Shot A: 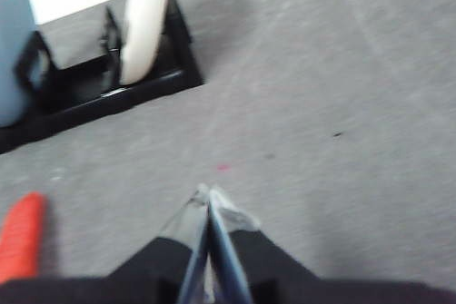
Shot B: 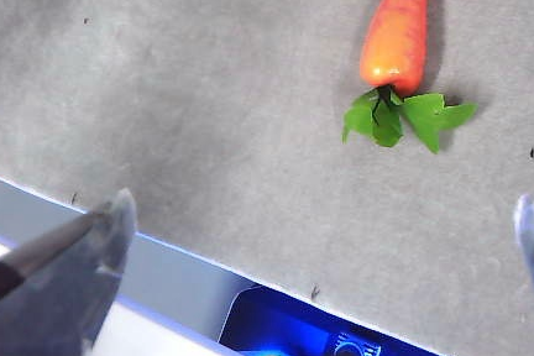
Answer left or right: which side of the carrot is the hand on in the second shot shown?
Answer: left
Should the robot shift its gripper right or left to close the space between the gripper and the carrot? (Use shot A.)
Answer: left
